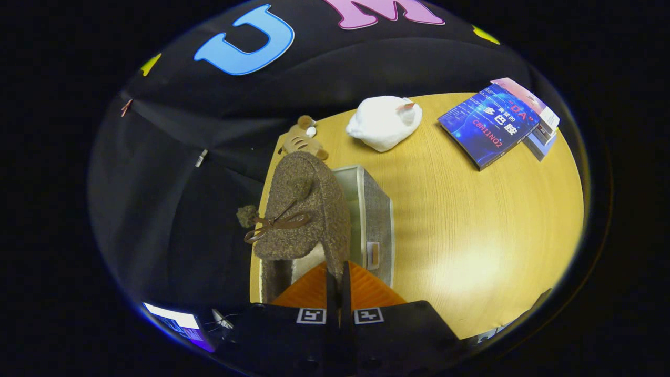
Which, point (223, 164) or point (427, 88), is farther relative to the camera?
point (223, 164)

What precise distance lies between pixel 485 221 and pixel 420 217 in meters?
0.146

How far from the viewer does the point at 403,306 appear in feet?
0.198

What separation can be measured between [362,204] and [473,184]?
267 mm

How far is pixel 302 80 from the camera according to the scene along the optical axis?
492 mm

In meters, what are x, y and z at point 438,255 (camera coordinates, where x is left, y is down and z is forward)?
(-0.201, 0.149, 0.268)

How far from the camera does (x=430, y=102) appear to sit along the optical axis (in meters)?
0.408

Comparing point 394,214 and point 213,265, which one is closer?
point 394,214

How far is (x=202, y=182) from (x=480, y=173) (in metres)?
1.159

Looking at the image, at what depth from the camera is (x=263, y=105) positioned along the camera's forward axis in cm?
61.9

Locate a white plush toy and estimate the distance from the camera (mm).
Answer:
(384, 123), 332 mm

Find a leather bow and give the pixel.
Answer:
[284,224]

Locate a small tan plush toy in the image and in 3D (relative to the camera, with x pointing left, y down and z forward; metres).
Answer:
[301,140], at (0.111, -0.181, 0.536)

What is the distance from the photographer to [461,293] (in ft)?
0.661

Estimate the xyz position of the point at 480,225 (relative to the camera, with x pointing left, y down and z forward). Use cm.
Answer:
(-28.4, 8.0, 24.1)

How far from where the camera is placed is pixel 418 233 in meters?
0.309

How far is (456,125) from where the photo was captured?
0.303m

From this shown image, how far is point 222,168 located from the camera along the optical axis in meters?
0.862

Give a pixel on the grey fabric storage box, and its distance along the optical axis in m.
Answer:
(374, 220), 0.237 m

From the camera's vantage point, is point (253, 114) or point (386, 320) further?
point (253, 114)

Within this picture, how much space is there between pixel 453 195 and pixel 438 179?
0.053 meters

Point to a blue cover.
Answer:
[491, 125]

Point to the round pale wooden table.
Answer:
(473, 230)
